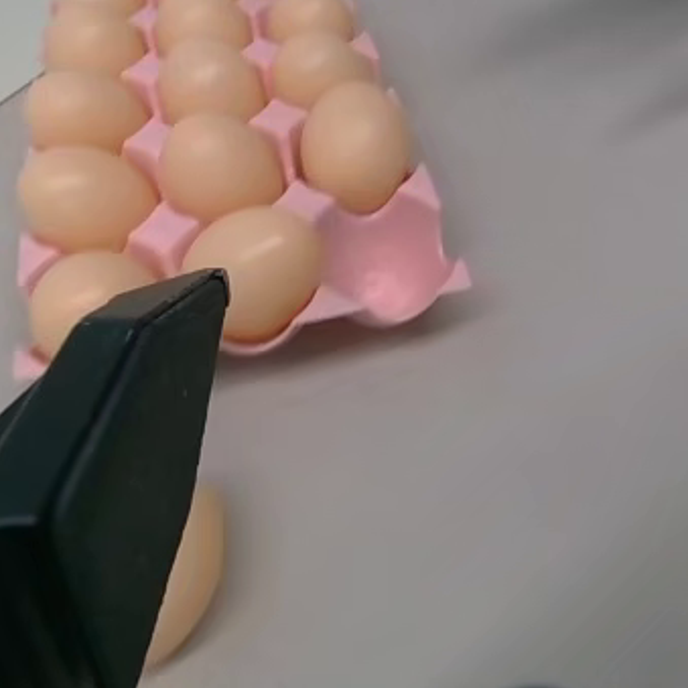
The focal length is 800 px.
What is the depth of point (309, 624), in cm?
20.4
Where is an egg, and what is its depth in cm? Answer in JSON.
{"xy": [266, 248], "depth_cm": 23.7}
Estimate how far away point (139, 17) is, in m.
0.346
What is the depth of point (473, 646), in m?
0.201
